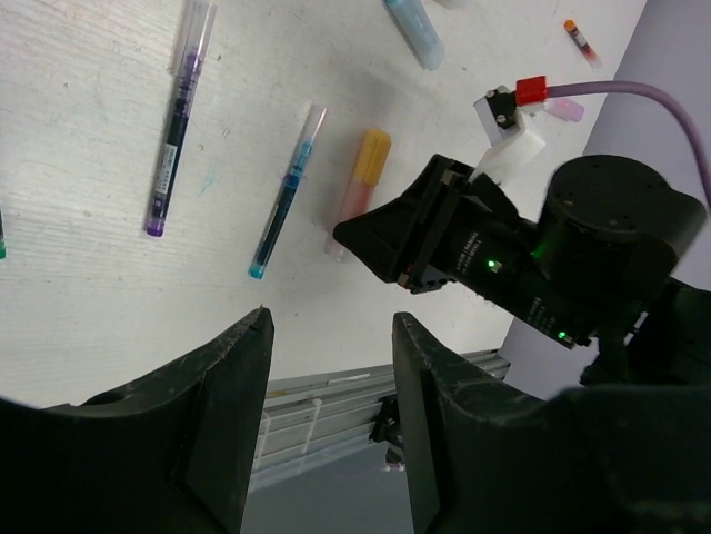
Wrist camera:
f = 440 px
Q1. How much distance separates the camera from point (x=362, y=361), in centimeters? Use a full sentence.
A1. Along the camera's viewing axis, point (x=362, y=361) is 50.8 cm out.

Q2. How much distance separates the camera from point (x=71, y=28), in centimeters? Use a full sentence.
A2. Along the camera's viewing axis, point (x=71, y=28) is 21.4 cm out.

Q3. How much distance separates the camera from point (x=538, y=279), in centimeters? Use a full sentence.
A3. Along the camera's viewing axis, point (x=538, y=279) is 27.3 cm out.

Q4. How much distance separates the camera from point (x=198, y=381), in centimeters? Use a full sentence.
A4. Along the camera's viewing axis, point (x=198, y=381) is 8.5 cm out.

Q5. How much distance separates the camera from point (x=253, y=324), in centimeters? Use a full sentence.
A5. Along the camera's viewing axis, point (x=253, y=324) is 12.7 cm out.

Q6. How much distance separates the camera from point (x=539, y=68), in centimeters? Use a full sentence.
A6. Along the camera's viewing axis, point (x=539, y=68) is 53.6 cm out.

